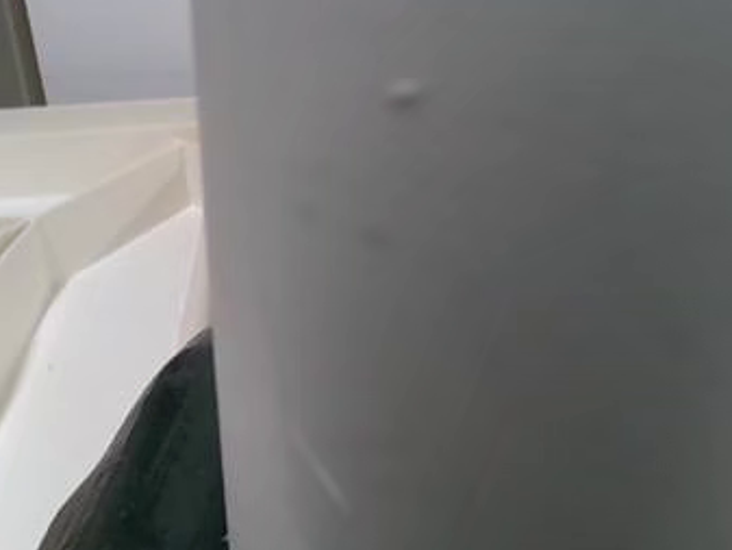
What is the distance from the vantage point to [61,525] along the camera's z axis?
68 mm

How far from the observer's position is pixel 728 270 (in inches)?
2.11

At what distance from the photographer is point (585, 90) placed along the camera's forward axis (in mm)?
49

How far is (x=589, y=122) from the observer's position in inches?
1.95

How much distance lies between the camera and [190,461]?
65 mm

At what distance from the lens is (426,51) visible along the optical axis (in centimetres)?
5.0

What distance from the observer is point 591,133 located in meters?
0.050

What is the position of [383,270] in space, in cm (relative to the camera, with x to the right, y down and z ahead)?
(0.1, 0.0, 5.5)

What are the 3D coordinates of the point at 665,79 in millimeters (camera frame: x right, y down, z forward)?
(17, -11, 48)

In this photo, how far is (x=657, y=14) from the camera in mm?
47

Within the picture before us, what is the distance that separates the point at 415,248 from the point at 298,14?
0.052 feet

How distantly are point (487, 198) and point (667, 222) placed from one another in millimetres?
11

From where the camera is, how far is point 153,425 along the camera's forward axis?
6.9 centimetres

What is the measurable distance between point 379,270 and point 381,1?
1.6cm

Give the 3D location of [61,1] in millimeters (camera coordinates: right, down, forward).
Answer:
(-191, -172, 550)
